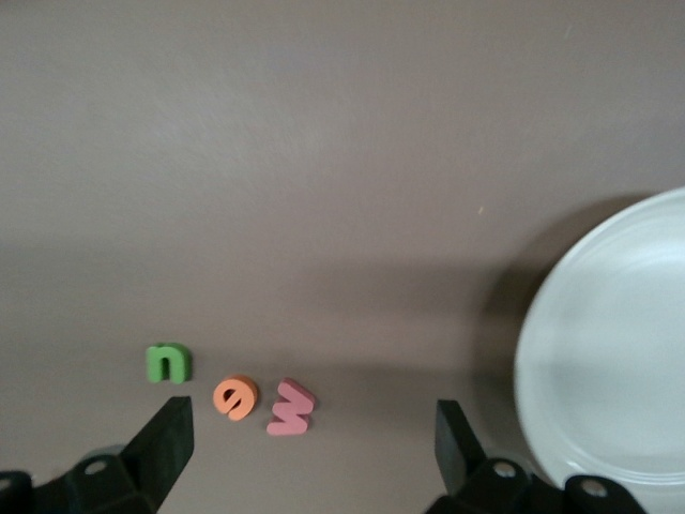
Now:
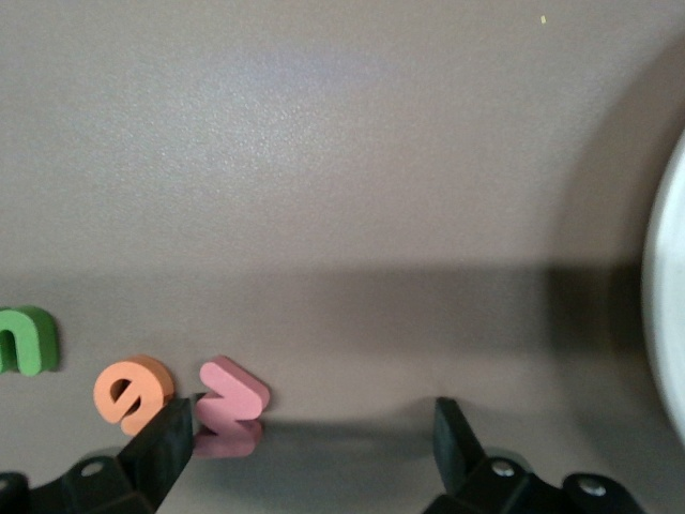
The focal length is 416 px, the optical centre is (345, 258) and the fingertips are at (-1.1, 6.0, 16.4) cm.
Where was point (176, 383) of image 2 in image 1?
[260, 392]
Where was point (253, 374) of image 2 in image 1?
[307, 389]
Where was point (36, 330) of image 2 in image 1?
[182, 358]
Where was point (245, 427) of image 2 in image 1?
[302, 418]
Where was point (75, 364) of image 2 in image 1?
[203, 379]
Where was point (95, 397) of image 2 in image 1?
[214, 399]
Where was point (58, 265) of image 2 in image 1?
[189, 315]
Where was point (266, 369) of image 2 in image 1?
[314, 386]
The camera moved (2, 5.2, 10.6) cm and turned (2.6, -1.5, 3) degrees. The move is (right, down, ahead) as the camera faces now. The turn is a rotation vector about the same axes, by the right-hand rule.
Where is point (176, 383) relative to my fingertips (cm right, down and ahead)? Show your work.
Same point in image 1: (260, 392)
Lens distortion: small
Corrected for the turn = (260, 392) rotated by (-2.6, 1.5, -3) degrees = (278, 417)
Parallax in x = 278 - 176 = 102 px
Pixels from centre = 278 - 345 = -67 px
Depth = (focal length * move right - pixels from centre * move ahead) / parallax = (416 * 2 - (-67) * 10.6) / 102 = (832 - (-710.2)) / 102 = 1542.2 / 102 = 15.1 cm
Right of the camera = (x - centre x) * depth / focal length = (176 - 345) * 15.1 / 416 = -6.1 cm
Down from the camera = (y - centre y) * depth / focal length = (383 - 258) * 15.1 / 416 = 4.5 cm
From the fingertips = (right, down, depth) - fingertips = (-6.1, 4.5, 15.1) - (-1.1, 6.0, 16.4) = (-5.0, -1.5, -1.3) cm
If I closed now, would that point be between the fingertips? no
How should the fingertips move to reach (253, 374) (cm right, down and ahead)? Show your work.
Same point in image 1: (307, 389)
Lens distortion: small
Corrected for the turn = (307, 389) rotated by (-2.6, 1.5, -3) degrees = (325, 411)
Parallax in x = 325 - 253 = 72 px
Pixels from centre = 325 - 345 = -20 px
Depth = (focal length * move right - pixels from centre * move ahead) / parallax = (416 * 2 - (-20) * 10.6) / 72 = (832 - (-212)) / 72 = 1044 / 72 = 14.5 cm
Right of the camera = (x - centre x) * depth / focal length = (253 - 345) * 14.5 / 416 = -3.2 cm
Down from the camera = (y - centre y) * depth / focal length = (374 - 258) * 14.5 / 416 = 4.0 cm
From the fingertips = (right, down, depth) - fingertips = (-3.2, 4.0, 14.5) - (-1.1, 6.0, 16.4) = (-2.1, -2.0, -1.9) cm
If I closed now, would that point be between the fingertips? no
